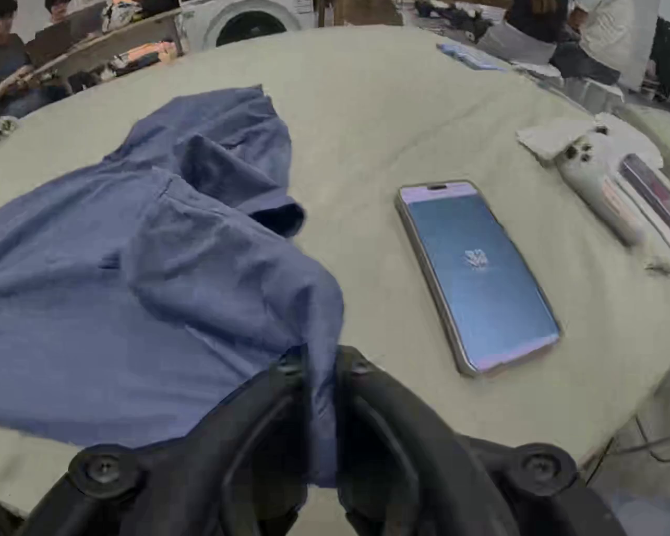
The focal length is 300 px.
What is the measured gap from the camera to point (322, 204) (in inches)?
8.92

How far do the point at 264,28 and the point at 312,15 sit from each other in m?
0.230

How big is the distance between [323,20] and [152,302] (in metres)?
1.435

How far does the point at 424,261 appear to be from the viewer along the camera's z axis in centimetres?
18.7

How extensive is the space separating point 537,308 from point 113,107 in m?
0.744

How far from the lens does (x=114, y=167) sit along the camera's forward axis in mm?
233

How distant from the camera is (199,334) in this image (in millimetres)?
146

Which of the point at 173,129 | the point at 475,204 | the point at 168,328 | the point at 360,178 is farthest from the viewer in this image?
the point at 173,129

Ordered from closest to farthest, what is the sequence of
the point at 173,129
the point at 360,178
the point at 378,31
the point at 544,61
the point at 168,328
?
the point at 168,328, the point at 360,178, the point at 173,129, the point at 378,31, the point at 544,61

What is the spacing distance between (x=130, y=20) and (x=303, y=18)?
876 millimetres

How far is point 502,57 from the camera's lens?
991 mm

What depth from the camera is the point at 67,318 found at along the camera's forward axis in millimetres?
139

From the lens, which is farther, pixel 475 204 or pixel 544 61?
pixel 544 61

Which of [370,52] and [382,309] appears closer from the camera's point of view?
[382,309]

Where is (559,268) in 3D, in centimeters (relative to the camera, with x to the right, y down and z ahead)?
(16.5, 0.7, 18.0)

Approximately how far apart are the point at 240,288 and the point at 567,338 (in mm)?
201

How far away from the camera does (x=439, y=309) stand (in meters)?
0.169

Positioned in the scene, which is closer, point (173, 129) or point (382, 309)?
point (382, 309)

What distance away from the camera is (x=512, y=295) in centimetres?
16.6

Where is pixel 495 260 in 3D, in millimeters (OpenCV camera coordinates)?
(108, -2, 182)

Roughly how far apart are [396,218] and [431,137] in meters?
0.136

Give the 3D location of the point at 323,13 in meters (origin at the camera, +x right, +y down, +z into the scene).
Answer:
(-0.038, -1.133, 0.994)

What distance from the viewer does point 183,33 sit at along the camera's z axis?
0.923m
